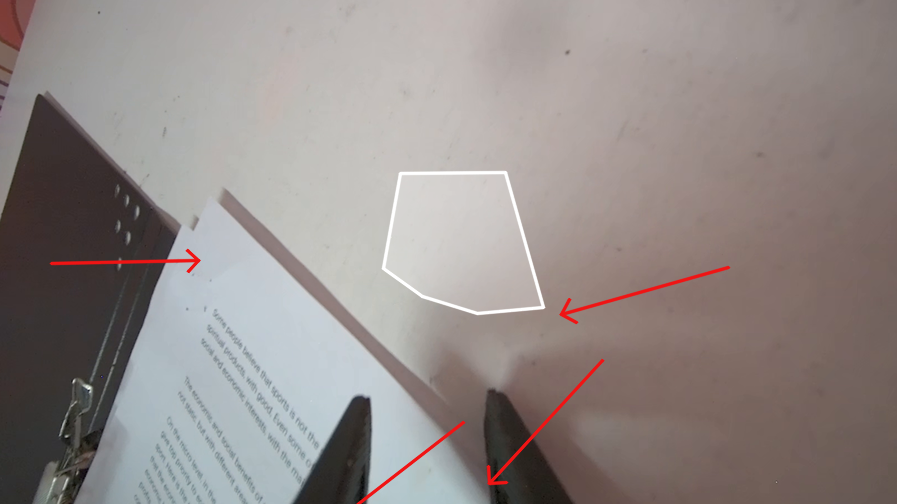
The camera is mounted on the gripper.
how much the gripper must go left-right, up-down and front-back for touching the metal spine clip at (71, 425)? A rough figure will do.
198 mm to the left, 112 mm down, 75 mm forward
